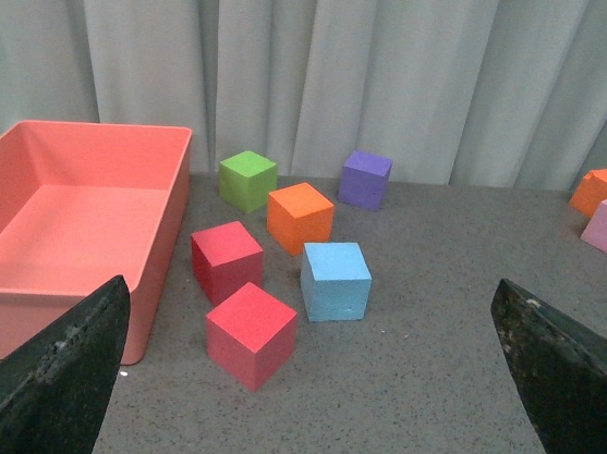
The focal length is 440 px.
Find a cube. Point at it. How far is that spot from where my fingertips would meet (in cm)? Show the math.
Where the fingertips would meet: pixel (311, 292), depth ≈ 10.2 cm
Cube: pixel (252, 329), depth ≈ 37.5 cm
Ahead = object depth − fingertip depth = 37.5 − 10.2 = 27.3 cm
Right of the fingertips ≈ -2.3 cm
Down from the fingertips ≈ 8.2 cm
Straight-line distance = √(ahead² + right² + down²) = √(27.3² + (-2.3)² + 8.2²) = 28.6 cm
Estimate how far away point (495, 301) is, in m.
0.099
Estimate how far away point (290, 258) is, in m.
0.549
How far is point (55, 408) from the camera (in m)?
0.070
